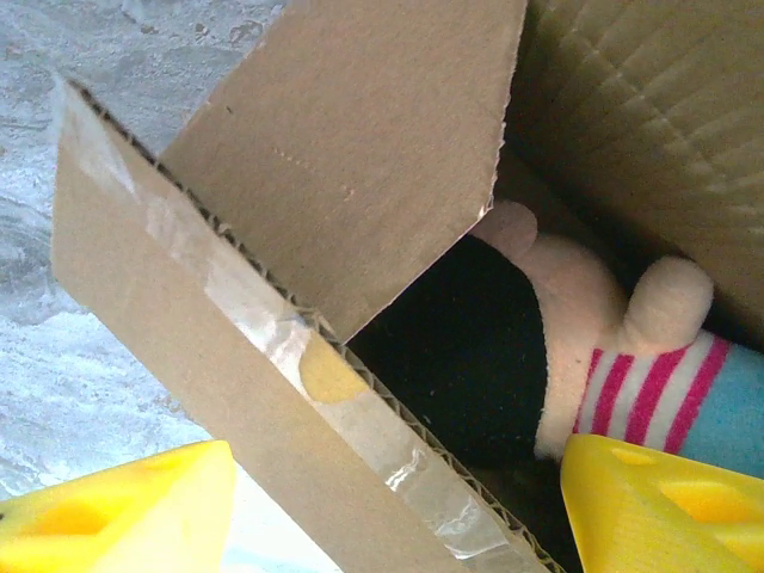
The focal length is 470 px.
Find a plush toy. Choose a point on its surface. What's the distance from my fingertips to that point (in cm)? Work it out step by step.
Where the fingertips would meet: at (394, 463), depth ≈ 9.3 cm
Plush toy: at (516, 349), depth ≈ 17.1 cm
Ahead = object depth − fingertip depth = 17.1 − 9.3 = 7.8 cm
Right of the fingertips ≈ 4.5 cm
Down from the fingertips ≈ -1.2 cm
Distance = √(ahead² + right² + down²) = √(7.8² + 4.5² + (-1.2)²) = 9.1 cm
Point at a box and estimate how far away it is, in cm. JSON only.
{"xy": [336, 164], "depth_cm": 10.4}
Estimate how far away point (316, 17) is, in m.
0.10
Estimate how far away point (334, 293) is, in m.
0.11
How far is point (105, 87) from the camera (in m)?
0.29
